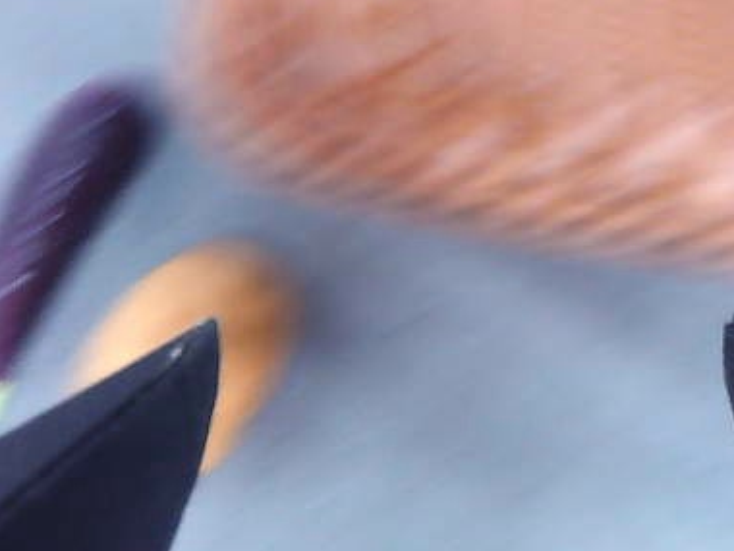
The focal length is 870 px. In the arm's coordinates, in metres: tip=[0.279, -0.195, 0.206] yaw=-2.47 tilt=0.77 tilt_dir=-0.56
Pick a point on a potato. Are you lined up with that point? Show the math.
Potato: pixel (242, 308)
Spot straight below the gripper: (649, 434)
Gap right in the picture ≈ -0.137 m
Gap up in the picture ≈ 0.044 m
Picture right, in the arm's axes = (cos(yaw), sin(yaw)) = (cos(-2.47), sin(-2.47)) = (-0.783, -0.622)
Picture up, in the arm's axes = (-sin(yaw), cos(yaw)) = (0.622, -0.783)
Move = gap right × picture right + gap up × picture up = -0.137 × (-0.783, -0.622) + 0.044 × (0.622, -0.783) = (0.135, 0.051) m
Goal = tip + move = (0.279, -0.195) + (0.135, 0.051) = (0.414, -0.144) m
Length of the move = √(0.135² + 0.051²) = 0.144 m
Lined up (within 0.02 m)? 0.144 ≥ 0.02, so no
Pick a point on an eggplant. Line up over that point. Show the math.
Eggplant: pixel (37, 227)
Spot straight below the gripper: (649, 434)
Gap right in the picture ≈ -0.238 m
Gap up in the picture ≈ 0.086 m
Picture right, in the arm's axes = (cos(yaw), sin(yaw)) = (cos(-2.47), sin(-2.47)) = (-0.783, -0.622)
Picture up, in the arm's axes = (-sin(yaw), cos(yaw)) = (0.622, -0.783)
Move = gap right × picture right + gap up × picture up = -0.238 × (-0.783, -0.622) + 0.086 × (0.622, -0.783) = (0.240, 0.081) m
Goal = tip + move = (0.279, -0.195) + (0.240, 0.081) = (0.519, -0.114) m
Length of the move = √(0.240² + 0.081²) = 0.253 m
Lined up before moving (within 0.02 m)? 0.253 ≥ 0.02, so no
